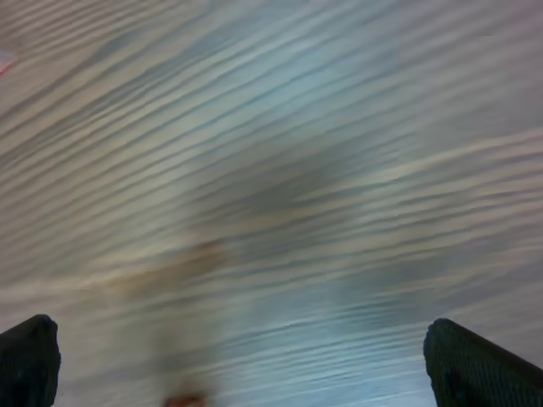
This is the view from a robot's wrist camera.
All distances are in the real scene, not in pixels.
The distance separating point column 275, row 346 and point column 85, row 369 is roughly 5.0 in.
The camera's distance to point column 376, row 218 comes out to 8.3 in.
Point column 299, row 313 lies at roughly 8.7 in from the camera.
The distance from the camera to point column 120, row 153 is 8.4 in.
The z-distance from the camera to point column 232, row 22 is 7.9 in.
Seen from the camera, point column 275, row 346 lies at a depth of 8.9 in.
